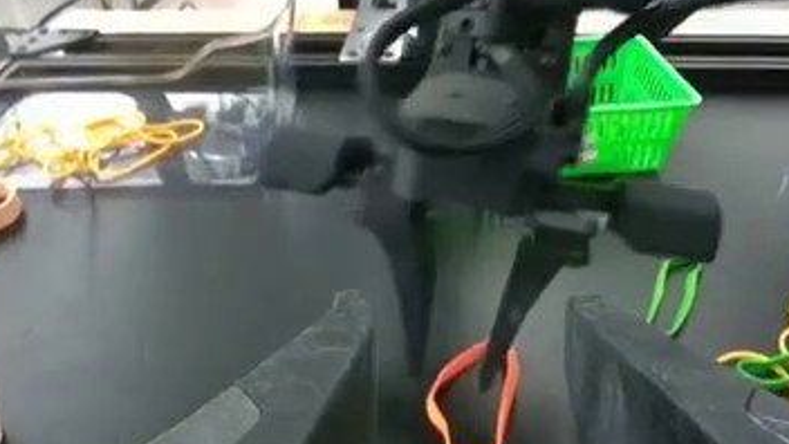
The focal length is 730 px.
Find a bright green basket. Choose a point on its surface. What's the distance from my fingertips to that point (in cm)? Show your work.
Where the fingertips would meet: pixel (474, 324), depth: about 11.0 cm
Bright green basket: pixel (633, 135), depth: about 46.3 cm
Ahead = object depth - fingertip depth = 46.3 - 11.0 = 35.3 cm
Right of the fingertips: about 13.4 cm
Down from the fingertips: about -5.8 cm
Distance = sqrt(ahead^2 + right^2 + down^2) = sqrt(35.3^2 + 13.4^2 + (-5.8)^2) = 38.2 cm
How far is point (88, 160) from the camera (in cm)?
49.7
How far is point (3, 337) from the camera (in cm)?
37.2
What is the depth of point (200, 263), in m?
0.418
